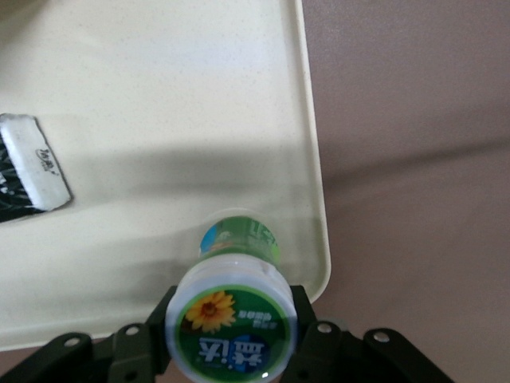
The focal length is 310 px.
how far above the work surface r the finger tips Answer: The drop is 2.1 in.
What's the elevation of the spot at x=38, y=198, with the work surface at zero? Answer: It's 1.1 in up.
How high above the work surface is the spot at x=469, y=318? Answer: Its height is 0.0 in.
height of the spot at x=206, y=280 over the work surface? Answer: It's 3.3 in up.
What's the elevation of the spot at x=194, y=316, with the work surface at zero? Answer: Its height is 3.4 in.
